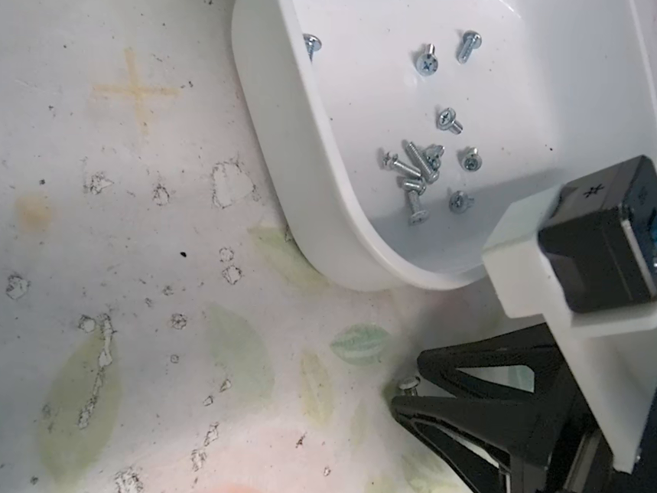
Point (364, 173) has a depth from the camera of 0.276 metres.
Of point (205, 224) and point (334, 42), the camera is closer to point (205, 224).
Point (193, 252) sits 0.221 metres from the camera.
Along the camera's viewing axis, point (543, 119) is 0.363 metres out.
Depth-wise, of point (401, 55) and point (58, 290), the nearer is point (58, 290).
